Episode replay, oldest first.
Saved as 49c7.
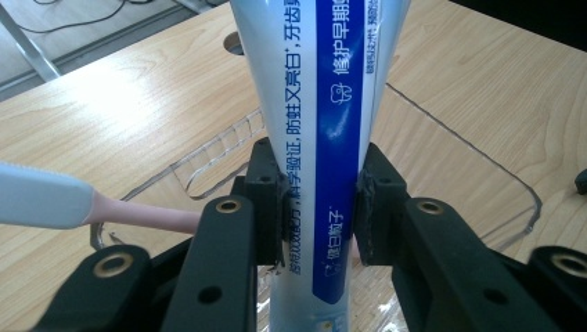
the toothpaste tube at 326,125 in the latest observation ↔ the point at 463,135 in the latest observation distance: 22.1 cm.
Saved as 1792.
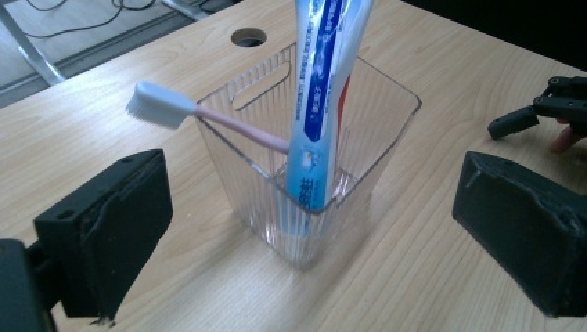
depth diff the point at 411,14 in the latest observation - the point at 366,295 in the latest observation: 24.4 cm.
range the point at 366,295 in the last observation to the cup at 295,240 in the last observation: 8.6 cm.
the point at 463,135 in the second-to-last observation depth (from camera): 25.4 cm.
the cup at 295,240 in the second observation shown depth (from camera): 17.3 cm.
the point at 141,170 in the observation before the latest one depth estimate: 22.8 cm.
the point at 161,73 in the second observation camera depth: 36.0 cm.
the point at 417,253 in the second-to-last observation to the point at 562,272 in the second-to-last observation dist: 2.6 cm.
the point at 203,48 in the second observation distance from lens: 39.0 cm.
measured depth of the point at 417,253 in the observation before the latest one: 6.6 cm.
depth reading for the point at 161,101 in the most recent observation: 13.5 cm.
